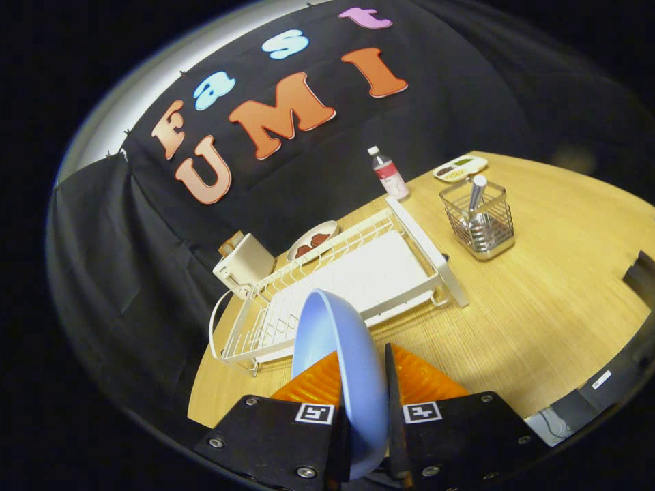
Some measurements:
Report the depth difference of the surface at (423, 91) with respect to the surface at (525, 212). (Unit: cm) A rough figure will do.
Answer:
28 centimeters
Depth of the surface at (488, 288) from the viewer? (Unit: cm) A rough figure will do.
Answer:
22 centimeters
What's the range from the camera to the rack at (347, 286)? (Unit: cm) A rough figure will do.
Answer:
43 centimeters
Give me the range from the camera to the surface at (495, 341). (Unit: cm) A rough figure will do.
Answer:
16 centimeters
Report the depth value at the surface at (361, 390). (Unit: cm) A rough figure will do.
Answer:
8 centimeters
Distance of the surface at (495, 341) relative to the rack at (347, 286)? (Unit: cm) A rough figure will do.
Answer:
30 centimeters
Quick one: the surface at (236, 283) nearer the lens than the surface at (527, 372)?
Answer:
No
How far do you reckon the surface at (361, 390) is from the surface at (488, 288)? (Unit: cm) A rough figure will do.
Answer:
24 centimeters
